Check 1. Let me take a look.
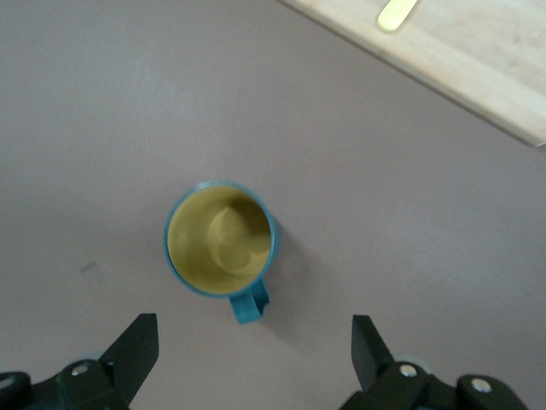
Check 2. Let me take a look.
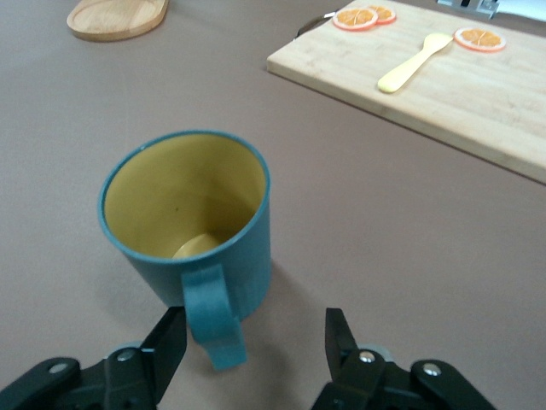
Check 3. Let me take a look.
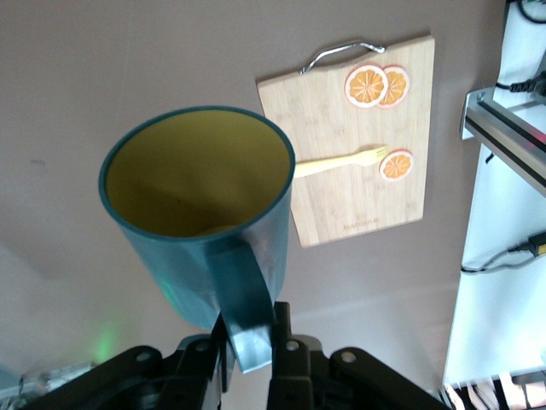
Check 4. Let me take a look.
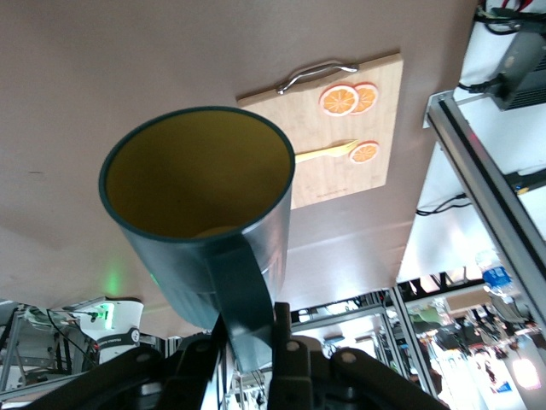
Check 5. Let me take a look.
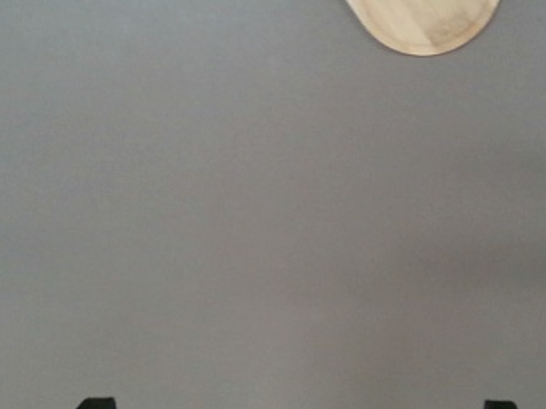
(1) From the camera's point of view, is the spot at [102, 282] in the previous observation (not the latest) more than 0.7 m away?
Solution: yes
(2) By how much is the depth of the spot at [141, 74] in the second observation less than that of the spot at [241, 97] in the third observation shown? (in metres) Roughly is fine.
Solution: 0.06 m
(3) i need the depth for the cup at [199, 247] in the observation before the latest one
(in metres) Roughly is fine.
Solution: about 0.12 m
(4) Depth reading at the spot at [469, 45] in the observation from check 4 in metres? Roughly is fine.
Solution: about 0.48 m
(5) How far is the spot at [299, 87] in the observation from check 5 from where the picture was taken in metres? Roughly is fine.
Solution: about 0.59 m
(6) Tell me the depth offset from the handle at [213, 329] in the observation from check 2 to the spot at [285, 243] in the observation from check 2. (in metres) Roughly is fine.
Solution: about 0.11 m
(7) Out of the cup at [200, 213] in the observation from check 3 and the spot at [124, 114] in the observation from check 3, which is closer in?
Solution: the cup at [200, 213] in the observation from check 3
